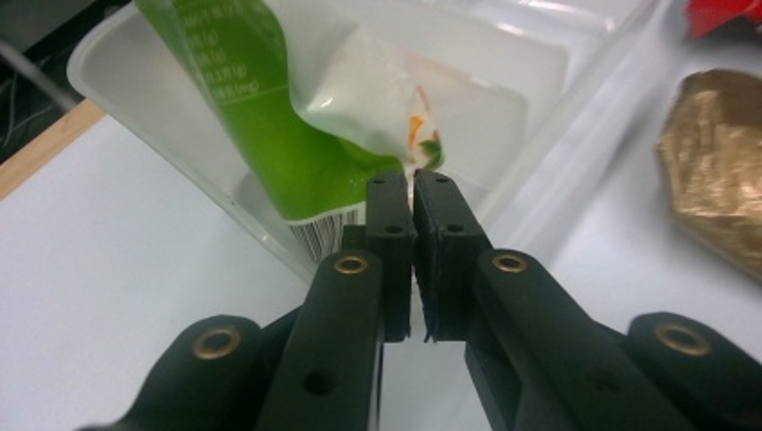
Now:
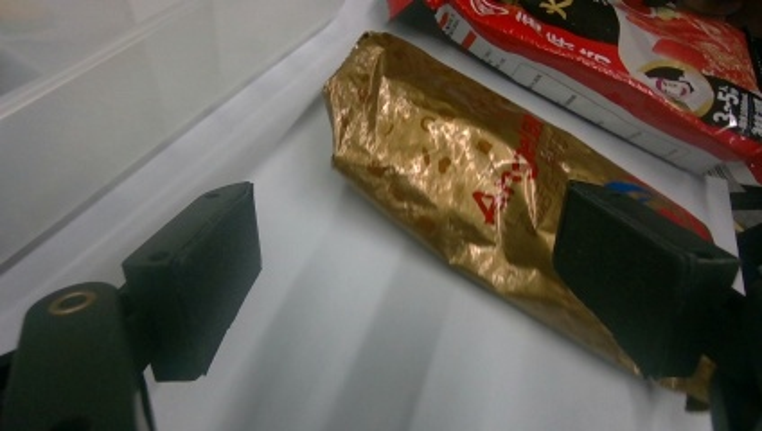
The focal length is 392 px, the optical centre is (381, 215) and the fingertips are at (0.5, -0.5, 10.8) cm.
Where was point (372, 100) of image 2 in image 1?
[712, 150]
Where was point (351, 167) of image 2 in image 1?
[693, 220]
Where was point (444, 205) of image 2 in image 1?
out of view
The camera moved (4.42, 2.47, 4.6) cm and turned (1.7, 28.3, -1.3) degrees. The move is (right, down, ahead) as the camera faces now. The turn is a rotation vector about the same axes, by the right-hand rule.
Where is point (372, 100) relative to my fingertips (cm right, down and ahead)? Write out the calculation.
Same point in image 1: (712, 150)
Lens distortion: small
With the camera's turn undone = (712, 150) rotated by (-1.7, -28.3, 1.3) degrees = (464, 179)
Disparity in x = 464 - 372 = 92 px
Pixels from centre = 464 - 381 = 83 px
Depth = (focal length * move right - pixels from centre * move ahead) / disparity = (392 * 4.42 - 83 * 4.6) / 92 = (1732.64 - 381.8) / 92 = 1350.84 / 92 = 14.7 cm
Right of the camera = (x - centre x) * depth / focal length = (372 - 381) * 14.7 / 392 = -0.3 cm
Down from the camera = (y - centre y) * depth / focal length = (100 - 215) * 14.7 / 392 = -4.3 cm
From the fingertips = (right, down, depth) - fingertips = (-0.3, -4.3, 14.7) - (0.5, -0.5, 10.8) = (-0.8, -3.8, 3.9) cm
Between the fingers? no
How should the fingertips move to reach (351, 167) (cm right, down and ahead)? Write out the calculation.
Same point in image 1: (693, 220)
Lens distortion: small
With the camera's turn undone = (693, 220) rotated by (-1.7, -28.3, 1.3) degrees = (452, 233)
Disparity in x = 452 - 351 = 101 px
Pixels from centre = 452 - 381 = 71 px
Depth = (focal length * move right - pixels from centre * move ahead) / disparity = (392 * 4.42 - 71 * 4.6) / 101 = (1732.64 - 326.6) / 101 = 1406.04 / 101 = 13.9 cm
Right of the camera = (x - centre x) * depth / focal length = (351 - 381) * 13.9 / 392 = -1.1 cm
Down from the camera = (y - centre y) * depth / focal length = (167 - 215) * 13.9 / 392 = -1.7 cm
From the fingertips = (right, down, depth) - fingertips = (-1.1, -1.7, 13.9) - (0.5, -0.5, 10.8) = (-1.6, -1.2, 3.1) cm
Between the fingers? no
